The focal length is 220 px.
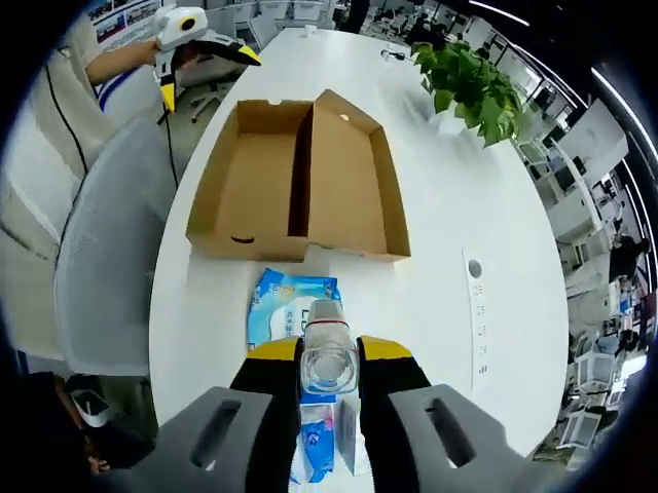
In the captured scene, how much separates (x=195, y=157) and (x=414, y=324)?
52.9cm

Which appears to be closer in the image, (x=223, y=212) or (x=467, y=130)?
(x=223, y=212)

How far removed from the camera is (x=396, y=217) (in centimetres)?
34.1

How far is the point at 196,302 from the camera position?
0.274 meters

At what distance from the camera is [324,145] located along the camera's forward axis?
0.321 metres

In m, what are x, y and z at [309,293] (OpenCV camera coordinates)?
(-0.026, 0.065, 0.274)

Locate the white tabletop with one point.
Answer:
(483, 206)

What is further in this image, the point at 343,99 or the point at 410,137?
the point at 410,137

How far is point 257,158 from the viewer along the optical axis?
384mm

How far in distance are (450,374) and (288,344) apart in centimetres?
35.1

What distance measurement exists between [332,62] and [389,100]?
33.4 cm

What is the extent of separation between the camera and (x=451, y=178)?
46.0 centimetres

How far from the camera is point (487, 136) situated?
39.8cm

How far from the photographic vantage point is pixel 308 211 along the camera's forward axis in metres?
0.262

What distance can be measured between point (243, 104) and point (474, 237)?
555 millimetres

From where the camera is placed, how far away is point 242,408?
4.7cm

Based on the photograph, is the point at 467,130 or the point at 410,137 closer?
the point at 410,137

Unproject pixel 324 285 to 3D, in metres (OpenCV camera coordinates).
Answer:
(-0.008, 0.055, 0.281)
